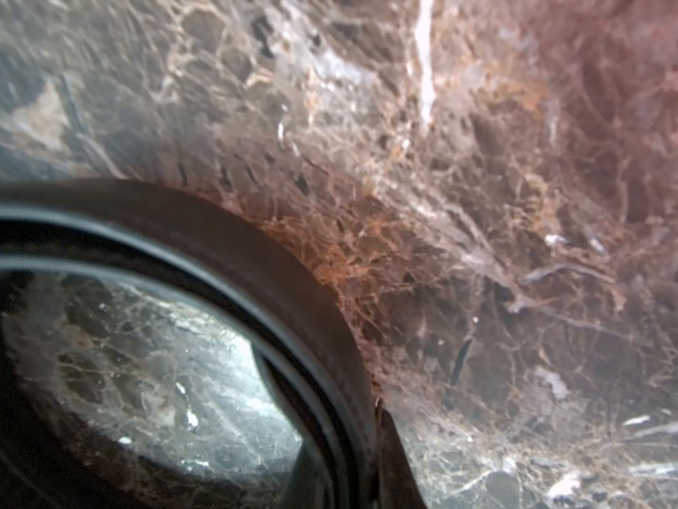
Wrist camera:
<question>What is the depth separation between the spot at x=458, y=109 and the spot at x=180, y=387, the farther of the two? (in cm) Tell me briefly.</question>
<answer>2.8 cm farther.</answer>
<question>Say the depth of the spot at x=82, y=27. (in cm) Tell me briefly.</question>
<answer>Somewhere near 7.0 cm.</answer>
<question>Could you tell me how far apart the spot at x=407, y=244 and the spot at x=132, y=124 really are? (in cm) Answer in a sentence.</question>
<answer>It comes to 7.8 cm.</answer>
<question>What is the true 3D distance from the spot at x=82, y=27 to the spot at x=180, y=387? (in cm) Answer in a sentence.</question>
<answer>It's about 9.7 cm.</answer>
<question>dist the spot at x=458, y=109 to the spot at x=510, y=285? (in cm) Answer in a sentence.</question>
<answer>It comes to 4.8 cm.</answer>
